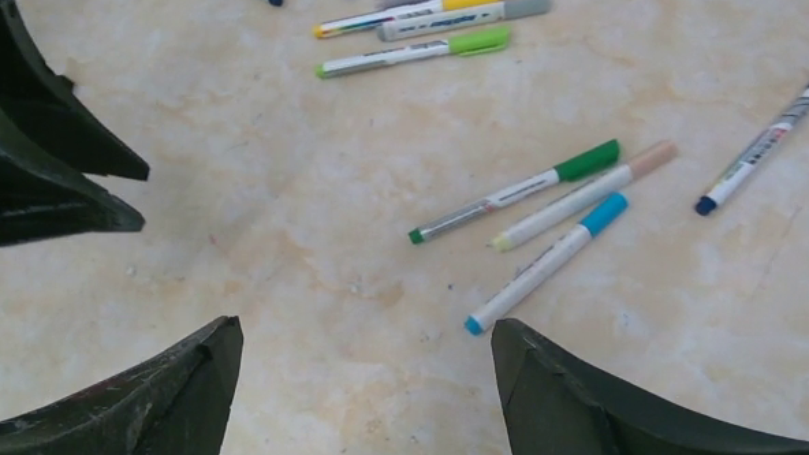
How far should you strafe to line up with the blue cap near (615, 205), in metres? right by 0.144
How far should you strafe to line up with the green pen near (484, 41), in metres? right by 0.075
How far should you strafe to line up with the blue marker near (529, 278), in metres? right by 0.091
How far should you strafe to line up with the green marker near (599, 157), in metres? right by 0.138
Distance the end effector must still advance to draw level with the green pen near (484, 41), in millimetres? 271
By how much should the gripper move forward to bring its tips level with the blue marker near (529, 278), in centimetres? 11.3
